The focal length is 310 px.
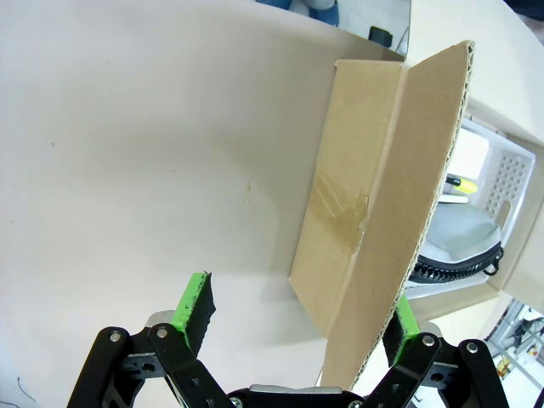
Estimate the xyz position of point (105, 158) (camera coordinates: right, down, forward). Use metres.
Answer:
(-0.149, -0.045, 0.246)

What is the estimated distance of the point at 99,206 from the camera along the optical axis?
261 millimetres

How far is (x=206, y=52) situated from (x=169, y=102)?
0.175ft

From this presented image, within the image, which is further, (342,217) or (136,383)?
(342,217)

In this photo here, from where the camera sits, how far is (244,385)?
43.9 cm

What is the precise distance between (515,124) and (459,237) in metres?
0.156

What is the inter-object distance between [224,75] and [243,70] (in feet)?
0.056

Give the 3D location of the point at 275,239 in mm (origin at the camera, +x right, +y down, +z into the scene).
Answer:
(4, 34, 335)

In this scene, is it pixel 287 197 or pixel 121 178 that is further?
pixel 287 197

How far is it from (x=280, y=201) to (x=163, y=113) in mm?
146

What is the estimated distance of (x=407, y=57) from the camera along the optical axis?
0.608 feet

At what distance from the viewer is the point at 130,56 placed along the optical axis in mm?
217

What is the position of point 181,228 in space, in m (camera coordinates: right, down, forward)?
(-0.090, 0.020, 0.296)

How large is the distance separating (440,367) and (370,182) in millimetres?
137

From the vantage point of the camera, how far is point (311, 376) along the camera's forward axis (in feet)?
1.585

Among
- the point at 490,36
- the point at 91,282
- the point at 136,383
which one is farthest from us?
the point at 91,282

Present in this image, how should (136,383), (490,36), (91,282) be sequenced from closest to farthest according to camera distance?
(136,383) < (490,36) < (91,282)

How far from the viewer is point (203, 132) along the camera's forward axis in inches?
10.41

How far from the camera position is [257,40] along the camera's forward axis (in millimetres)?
244

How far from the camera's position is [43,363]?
30.9 centimetres

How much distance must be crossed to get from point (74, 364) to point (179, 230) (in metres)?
0.266

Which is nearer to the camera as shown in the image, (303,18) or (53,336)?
(303,18)

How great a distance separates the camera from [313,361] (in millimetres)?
464
